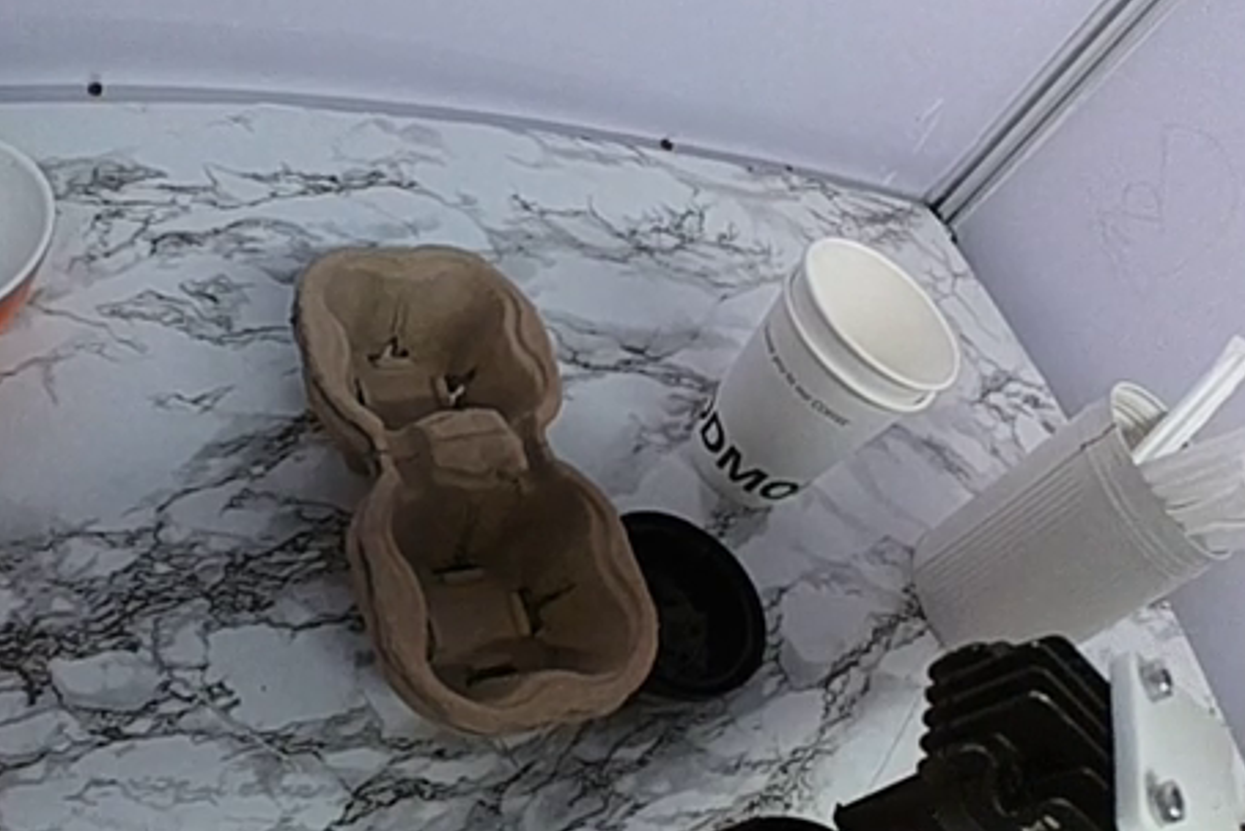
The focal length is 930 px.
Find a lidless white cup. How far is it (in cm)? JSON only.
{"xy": [854, 346], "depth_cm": 36.8}
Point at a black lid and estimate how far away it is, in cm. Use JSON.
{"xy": [703, 593], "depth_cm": 42.3}
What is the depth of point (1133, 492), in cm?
38.5
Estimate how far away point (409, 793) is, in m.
0.322
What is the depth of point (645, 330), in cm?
51.3
